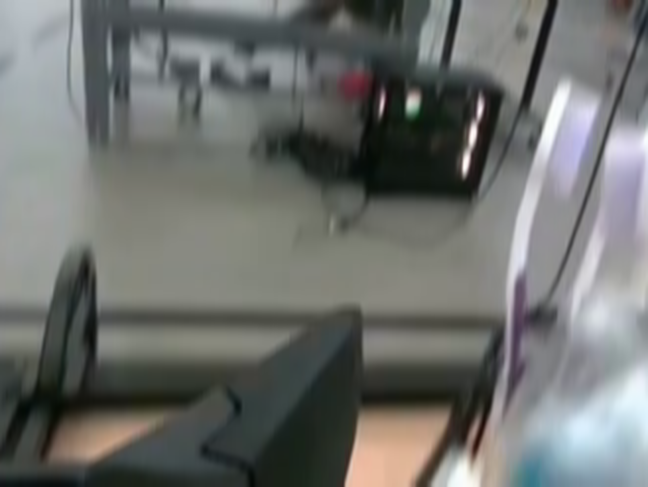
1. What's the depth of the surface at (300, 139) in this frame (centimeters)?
268cm.
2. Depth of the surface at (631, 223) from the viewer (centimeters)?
16cm.
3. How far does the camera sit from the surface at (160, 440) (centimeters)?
7cm.
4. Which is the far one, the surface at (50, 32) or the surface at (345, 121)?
The surface at (50, 32).
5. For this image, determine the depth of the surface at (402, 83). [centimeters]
228cm.
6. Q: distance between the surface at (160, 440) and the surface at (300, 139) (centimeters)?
265cm.
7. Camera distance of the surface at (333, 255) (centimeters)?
206cm.
